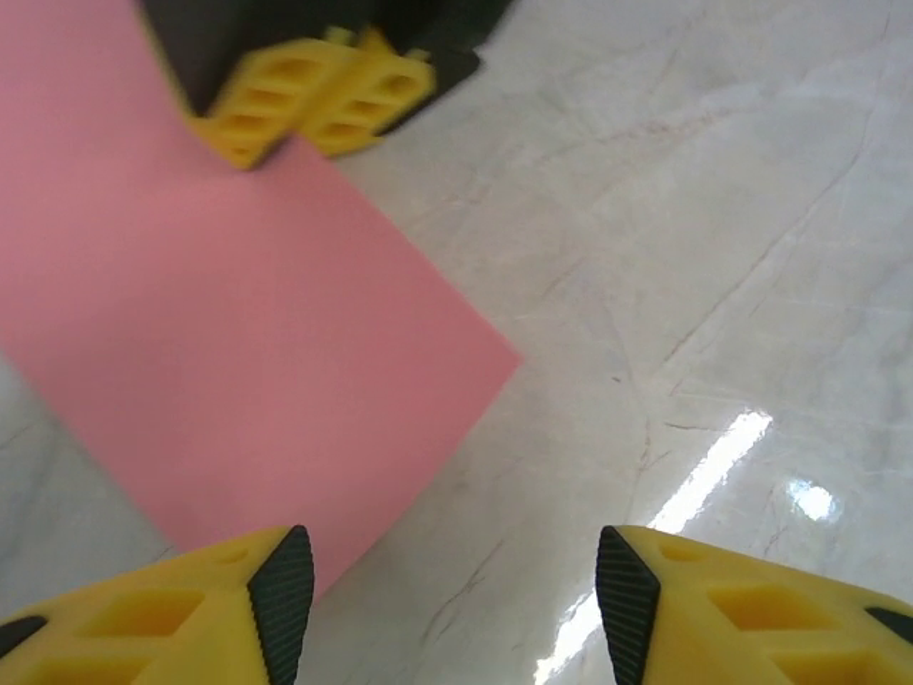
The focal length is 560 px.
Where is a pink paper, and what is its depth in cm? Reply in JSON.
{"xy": [261, 360], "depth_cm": 15.2}
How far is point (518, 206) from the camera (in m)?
0.168
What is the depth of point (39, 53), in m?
0.165
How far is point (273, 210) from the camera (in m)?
0.158
